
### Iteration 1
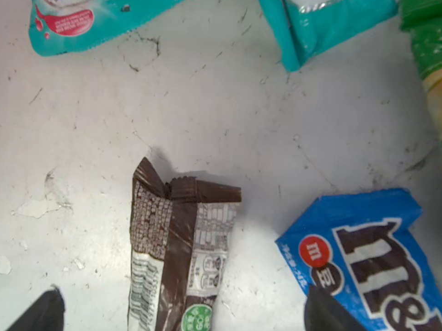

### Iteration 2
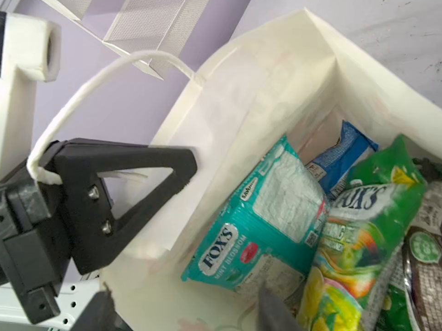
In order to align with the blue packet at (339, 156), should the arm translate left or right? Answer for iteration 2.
right
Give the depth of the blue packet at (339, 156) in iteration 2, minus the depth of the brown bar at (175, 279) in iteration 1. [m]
0.098 m
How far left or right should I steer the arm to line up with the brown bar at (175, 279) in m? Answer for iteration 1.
0.001 m to the left
